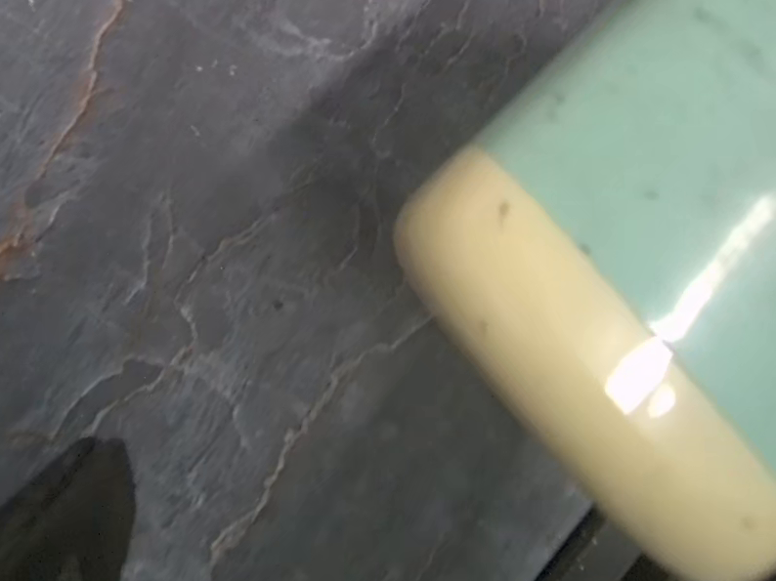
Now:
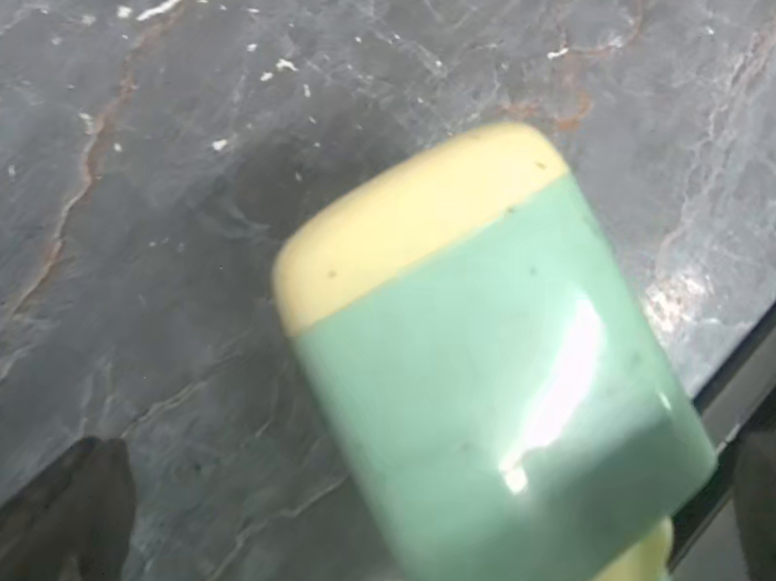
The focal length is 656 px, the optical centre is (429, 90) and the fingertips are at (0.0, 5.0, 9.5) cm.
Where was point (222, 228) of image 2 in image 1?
[277, 45]
